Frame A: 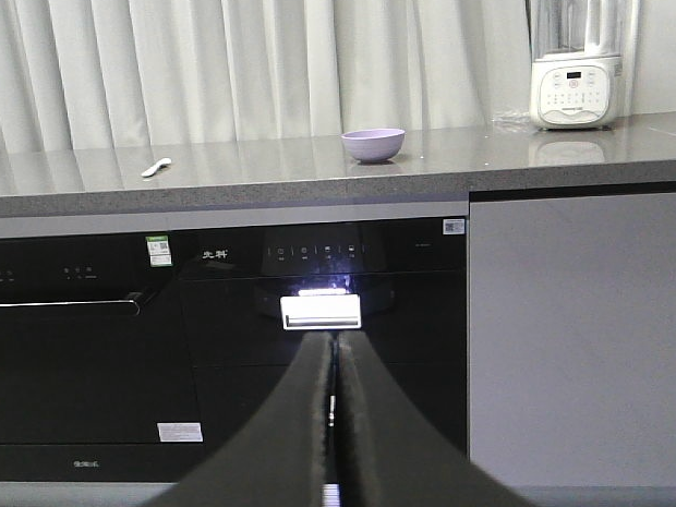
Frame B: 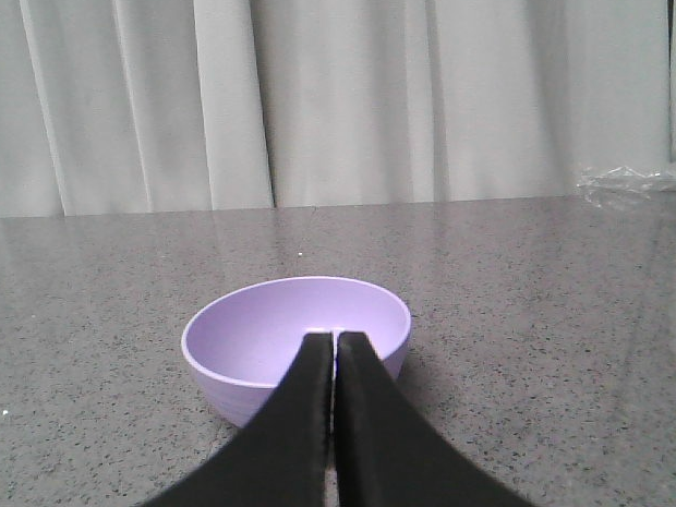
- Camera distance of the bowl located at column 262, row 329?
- Maybe 14.4 in.
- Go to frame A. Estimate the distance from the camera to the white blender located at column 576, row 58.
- 48.8 in, roughly.
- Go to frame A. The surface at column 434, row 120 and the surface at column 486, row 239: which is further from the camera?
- It's the surface at column 434, row 120.
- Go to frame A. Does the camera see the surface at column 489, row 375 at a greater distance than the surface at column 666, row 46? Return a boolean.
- false
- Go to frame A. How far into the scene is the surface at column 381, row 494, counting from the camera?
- 2.5 in, roughly.
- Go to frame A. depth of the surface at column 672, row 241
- Estimated at 39.2 in.
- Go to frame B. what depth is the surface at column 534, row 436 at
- Maybe 11.8 in.
